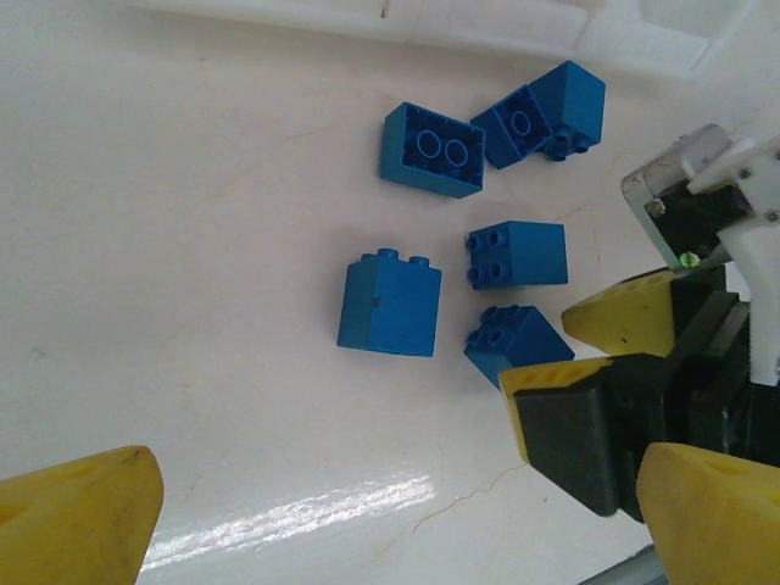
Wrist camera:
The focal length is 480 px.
the blue lego at pixel (513, 338) distance from lens:
22.9 centimeters.
camera-to-blue brick at pixel (513, 252) distance:
23.2 centimeters.
range the blue lego at pixel (513, 338) to the blue brick at pixel (513, 252):
4.1 centimeters.
the blue brick at pixel (513, 252) major axis length:
4.8 centimeters.
measured depth of the blue block at pixel (391, 293):
19.7 centimeters.
the blue block at pixel (391, 293) width estimate:
4.2 centimeters.
